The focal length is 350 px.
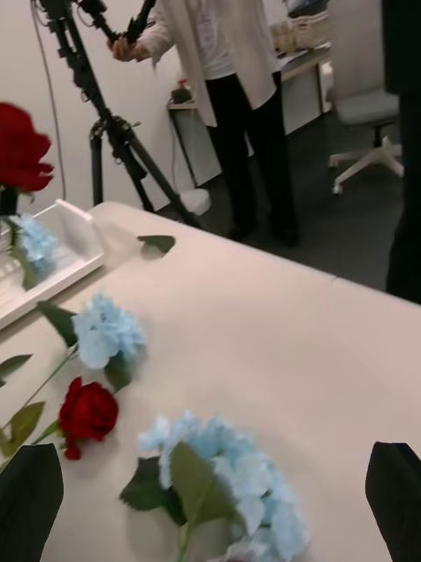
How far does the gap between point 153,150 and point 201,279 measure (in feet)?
7.26

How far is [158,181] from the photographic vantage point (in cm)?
131.2

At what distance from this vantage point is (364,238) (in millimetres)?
1804

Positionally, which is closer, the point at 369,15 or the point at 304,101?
the point at 369,15

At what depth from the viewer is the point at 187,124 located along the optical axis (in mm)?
2695

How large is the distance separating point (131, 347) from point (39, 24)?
7.539 ft

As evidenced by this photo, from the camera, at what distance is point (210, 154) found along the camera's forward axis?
115.18 inches

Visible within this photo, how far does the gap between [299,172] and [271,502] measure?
8.644 ft

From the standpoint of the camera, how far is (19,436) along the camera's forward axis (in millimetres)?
437

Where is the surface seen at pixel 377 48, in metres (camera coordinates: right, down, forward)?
(0.802, -1.121, 1.670)

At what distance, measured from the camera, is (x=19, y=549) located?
8.1cm

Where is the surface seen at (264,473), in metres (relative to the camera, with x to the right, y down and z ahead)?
(0.045, 0.161, 0.289)

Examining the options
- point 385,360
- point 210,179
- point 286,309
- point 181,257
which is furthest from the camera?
point 210,179

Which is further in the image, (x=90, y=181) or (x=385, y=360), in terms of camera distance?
(x=90, y=181)

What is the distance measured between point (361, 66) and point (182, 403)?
77.05 inches

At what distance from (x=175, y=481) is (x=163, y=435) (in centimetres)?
4.1

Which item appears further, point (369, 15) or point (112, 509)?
point (369, 15)

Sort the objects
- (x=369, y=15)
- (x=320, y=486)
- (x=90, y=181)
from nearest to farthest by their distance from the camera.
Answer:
(x=320, y=486) → (x=369, y=15) → (x=90, y=181)

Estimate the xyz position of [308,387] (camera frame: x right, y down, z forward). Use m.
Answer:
(0.117, 0.128, 0.417)

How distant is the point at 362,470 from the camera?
1.087 feet

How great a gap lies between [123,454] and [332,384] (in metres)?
0.27

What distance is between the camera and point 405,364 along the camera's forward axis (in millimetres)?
403

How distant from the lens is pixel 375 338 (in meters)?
0.44
